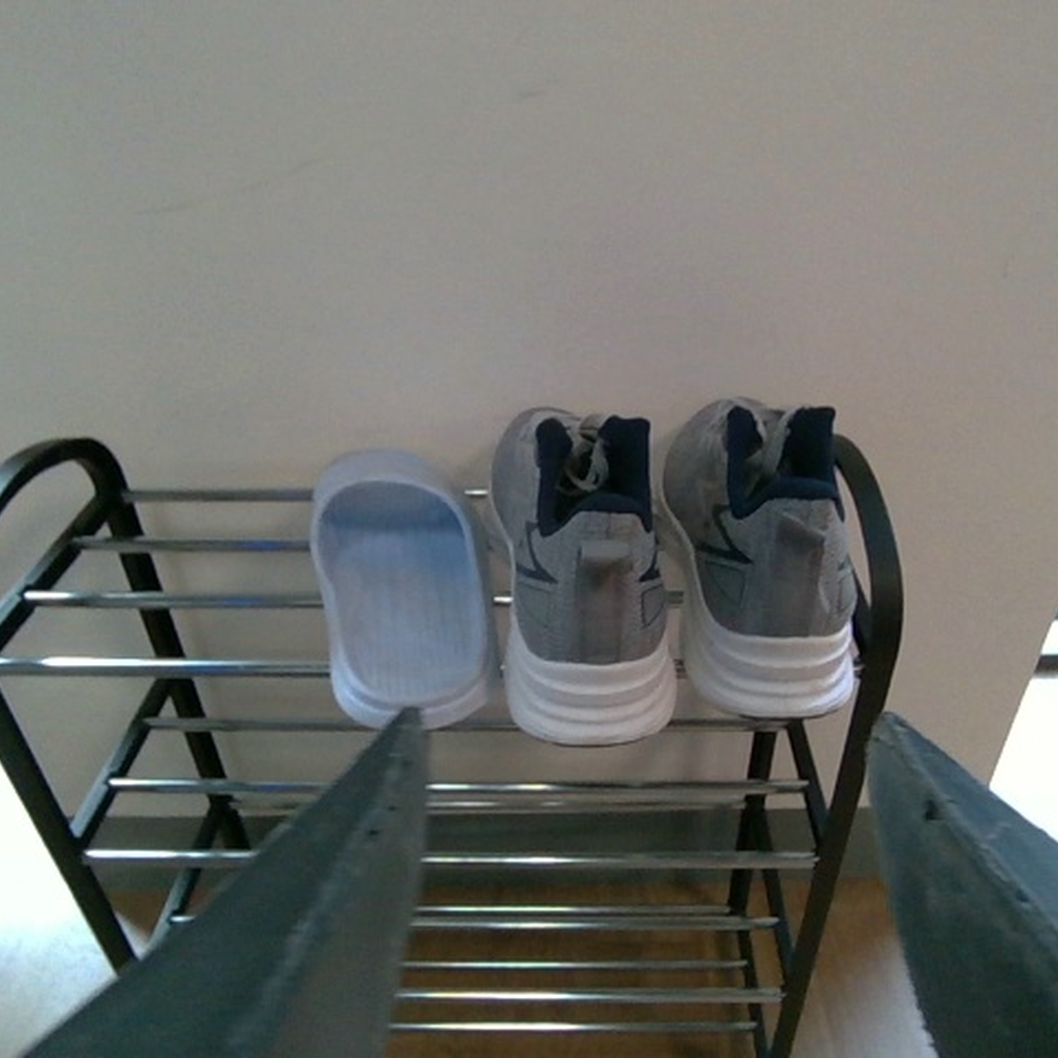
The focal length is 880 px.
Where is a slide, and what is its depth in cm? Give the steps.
Pixel: (402, 587)
Endpoints: (323, 601), (488, 575)
Size in the image = sqrt((488 - 323)^2 + (601 - 575)^2) = 167 px
Real size ≈ 8.9 cm
Distance from the camera = focal length * real size / size in the image = 880 * 8.9 / 167 = 46.9 cm
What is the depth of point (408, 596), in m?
0.48
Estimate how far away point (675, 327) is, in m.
0.56
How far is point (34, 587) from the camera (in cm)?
50.2
